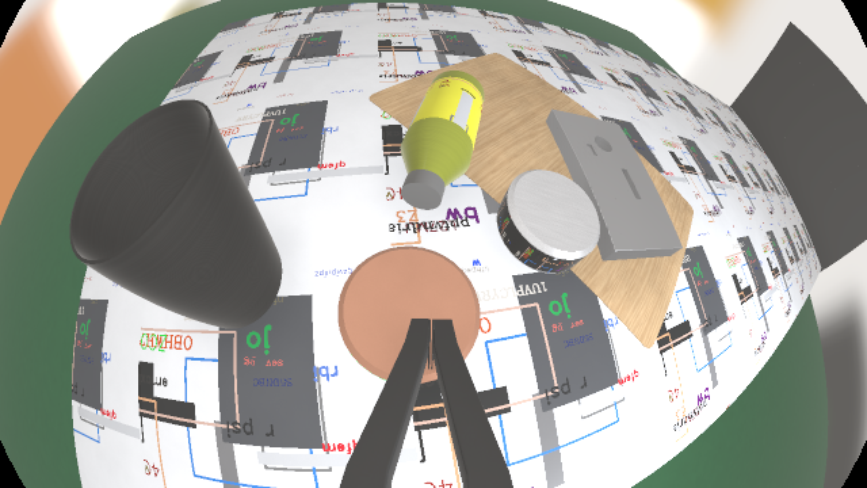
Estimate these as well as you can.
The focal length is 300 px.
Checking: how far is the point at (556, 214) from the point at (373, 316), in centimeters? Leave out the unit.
15.1
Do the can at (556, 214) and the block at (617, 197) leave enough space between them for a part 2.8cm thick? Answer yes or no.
No.
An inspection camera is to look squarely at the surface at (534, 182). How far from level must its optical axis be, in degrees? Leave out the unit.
90
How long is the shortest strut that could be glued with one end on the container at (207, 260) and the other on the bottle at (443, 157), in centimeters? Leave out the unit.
9.7
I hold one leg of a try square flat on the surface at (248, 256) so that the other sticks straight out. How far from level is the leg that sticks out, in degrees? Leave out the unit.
3
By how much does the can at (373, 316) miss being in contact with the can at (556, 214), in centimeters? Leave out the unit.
5.3
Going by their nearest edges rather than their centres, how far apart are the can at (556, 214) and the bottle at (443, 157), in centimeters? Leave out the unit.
3.6
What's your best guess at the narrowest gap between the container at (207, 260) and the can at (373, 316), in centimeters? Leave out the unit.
5.0
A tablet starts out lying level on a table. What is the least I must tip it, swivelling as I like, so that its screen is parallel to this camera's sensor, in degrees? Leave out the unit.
29
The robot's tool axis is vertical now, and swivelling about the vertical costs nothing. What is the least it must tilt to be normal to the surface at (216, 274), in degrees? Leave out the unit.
88
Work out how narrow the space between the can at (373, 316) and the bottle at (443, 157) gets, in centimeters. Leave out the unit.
3.9
